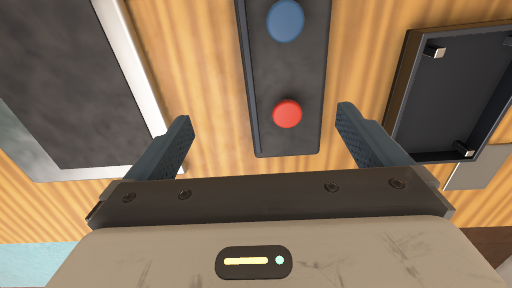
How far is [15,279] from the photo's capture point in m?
1.444

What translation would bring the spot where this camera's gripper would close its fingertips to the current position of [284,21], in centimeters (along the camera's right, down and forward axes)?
(2.8, -12.2, 7.8)

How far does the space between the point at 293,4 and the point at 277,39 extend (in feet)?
0.125

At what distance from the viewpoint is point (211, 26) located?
11.59 inches

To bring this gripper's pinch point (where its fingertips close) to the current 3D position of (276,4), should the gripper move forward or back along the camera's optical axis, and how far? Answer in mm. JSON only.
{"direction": "forward", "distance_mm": 69}

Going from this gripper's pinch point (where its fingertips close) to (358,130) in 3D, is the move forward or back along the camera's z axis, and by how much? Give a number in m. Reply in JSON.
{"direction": "back", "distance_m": 0.043}

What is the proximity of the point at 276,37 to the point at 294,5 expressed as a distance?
0.037 m

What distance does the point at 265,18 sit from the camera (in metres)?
0.261

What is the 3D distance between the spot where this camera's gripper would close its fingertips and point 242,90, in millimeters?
198

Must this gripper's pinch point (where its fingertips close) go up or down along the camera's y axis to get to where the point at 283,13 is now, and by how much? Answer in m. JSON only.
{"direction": "up", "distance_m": 0.128}

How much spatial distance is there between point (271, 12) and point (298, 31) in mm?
37

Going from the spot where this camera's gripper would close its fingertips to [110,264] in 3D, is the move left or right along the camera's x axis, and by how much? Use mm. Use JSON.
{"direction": "left", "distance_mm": 43}

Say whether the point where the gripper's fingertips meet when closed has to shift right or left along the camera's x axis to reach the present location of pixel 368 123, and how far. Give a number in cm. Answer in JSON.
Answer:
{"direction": "right", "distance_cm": 6.1}

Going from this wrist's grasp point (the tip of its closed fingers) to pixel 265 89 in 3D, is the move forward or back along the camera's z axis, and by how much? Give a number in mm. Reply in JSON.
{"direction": "forward", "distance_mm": 151}

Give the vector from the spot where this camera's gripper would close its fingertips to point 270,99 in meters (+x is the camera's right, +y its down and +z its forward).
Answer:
(0.017, -0.050, 0.159)

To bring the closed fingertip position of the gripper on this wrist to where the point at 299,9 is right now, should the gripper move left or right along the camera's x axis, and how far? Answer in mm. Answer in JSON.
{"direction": "right", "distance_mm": 44}

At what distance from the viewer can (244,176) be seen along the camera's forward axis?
79mm

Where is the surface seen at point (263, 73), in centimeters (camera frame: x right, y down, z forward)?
(1.1, -10.1, 30.0)

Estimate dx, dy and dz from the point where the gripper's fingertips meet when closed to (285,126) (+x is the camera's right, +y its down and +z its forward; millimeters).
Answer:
(40, -8, 156)

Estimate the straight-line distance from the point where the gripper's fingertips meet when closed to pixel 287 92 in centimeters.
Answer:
16.9
